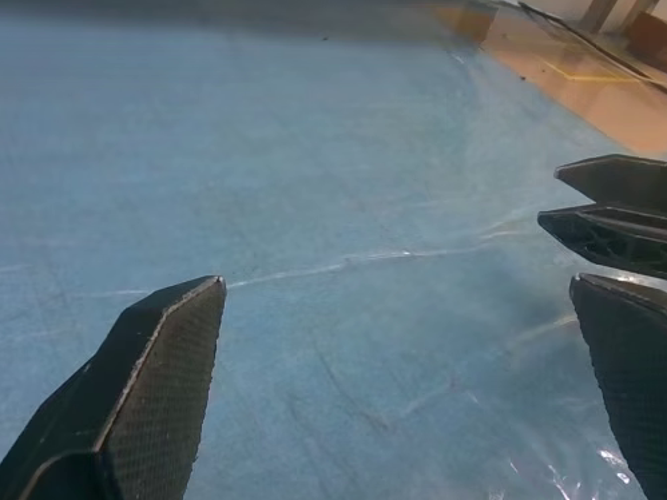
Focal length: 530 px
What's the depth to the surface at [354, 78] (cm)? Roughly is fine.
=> ~43 cm
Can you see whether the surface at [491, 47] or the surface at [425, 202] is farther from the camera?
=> the surface at [491, 47]
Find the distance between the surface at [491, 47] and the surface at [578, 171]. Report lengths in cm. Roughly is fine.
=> ~43 cm
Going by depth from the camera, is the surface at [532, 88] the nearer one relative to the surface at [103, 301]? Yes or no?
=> no
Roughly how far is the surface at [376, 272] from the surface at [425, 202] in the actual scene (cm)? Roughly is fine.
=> ~8 cm
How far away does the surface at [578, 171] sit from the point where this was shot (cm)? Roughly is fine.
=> ~28 cm
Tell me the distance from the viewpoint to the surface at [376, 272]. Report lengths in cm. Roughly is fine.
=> ~24 cm
